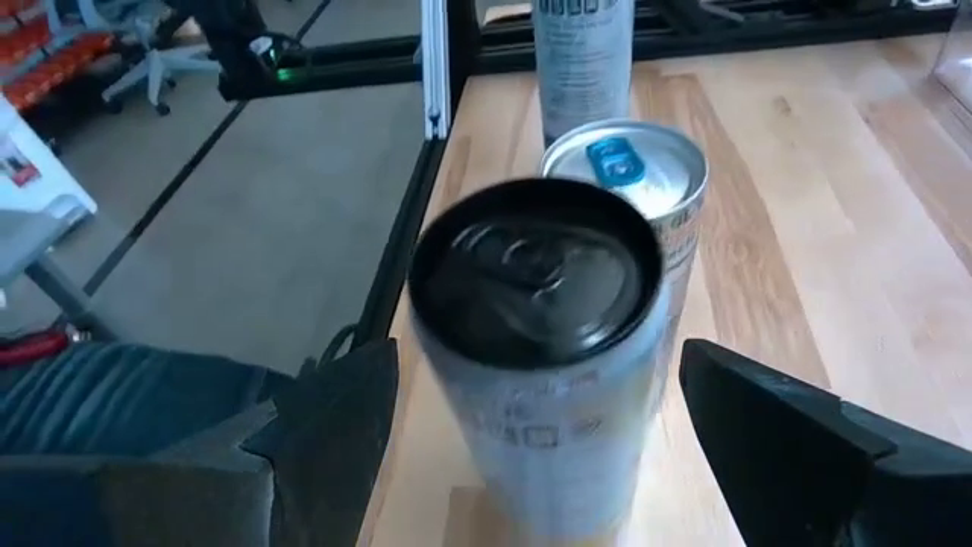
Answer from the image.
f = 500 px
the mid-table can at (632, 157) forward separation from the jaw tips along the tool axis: 63 mm.
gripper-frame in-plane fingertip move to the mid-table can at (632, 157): 33 mm right and 37 mm up.
